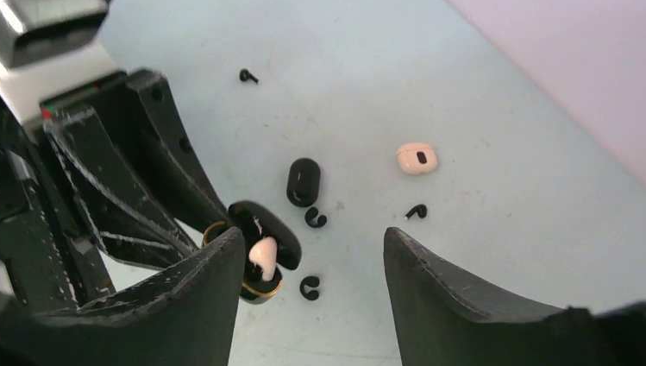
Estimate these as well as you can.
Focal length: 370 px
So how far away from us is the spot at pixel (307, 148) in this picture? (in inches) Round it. 20 inches
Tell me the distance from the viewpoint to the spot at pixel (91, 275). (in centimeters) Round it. 39 centimeters
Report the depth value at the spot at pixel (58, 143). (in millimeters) 171 millimeters
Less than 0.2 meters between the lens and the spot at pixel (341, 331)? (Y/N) N
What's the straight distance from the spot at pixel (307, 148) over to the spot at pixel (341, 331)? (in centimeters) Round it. 24 centimeters
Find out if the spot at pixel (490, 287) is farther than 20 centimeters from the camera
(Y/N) N
